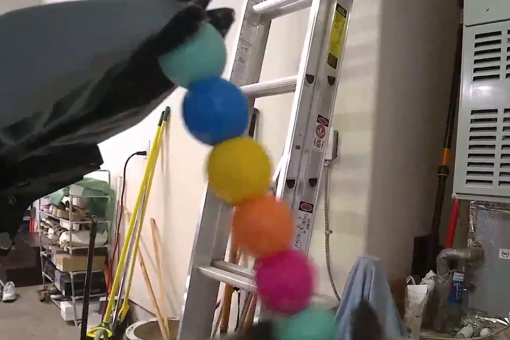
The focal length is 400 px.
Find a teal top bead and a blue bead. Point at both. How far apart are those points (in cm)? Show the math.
Teal top bead: pixel (308, 332), depth ~ 10.2 cm
Blue bead: pixel (212, 105), depth ~ 9.4 cm
Offset in the image plane ~ 6.0 cm
Depth offset = 10.2 - 9.4 = 0.8 cm
Straight-line distance = sqrt(offset in the image plane**2 + depth offset**2) = sqrt(6.0**2 + 0.8**2) = 6.1 cm
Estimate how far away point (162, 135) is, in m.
2.182
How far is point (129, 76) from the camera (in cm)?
9.6
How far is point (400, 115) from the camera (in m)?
1.446
